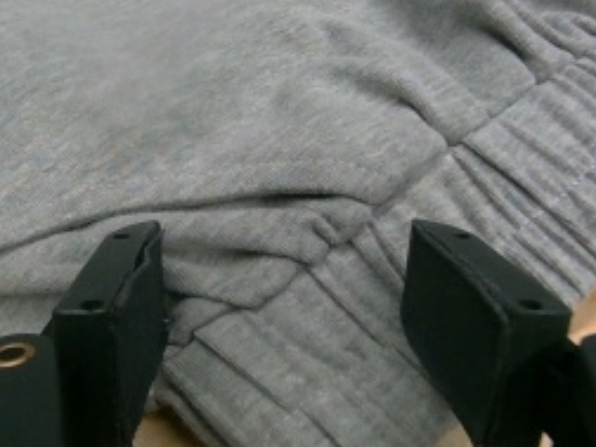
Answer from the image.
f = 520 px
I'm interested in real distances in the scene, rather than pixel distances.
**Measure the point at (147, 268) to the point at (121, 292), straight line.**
1.1 centimetres.

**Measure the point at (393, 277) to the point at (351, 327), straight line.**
1.3 centimetres.

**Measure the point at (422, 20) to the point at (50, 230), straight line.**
12.0 centimetres.

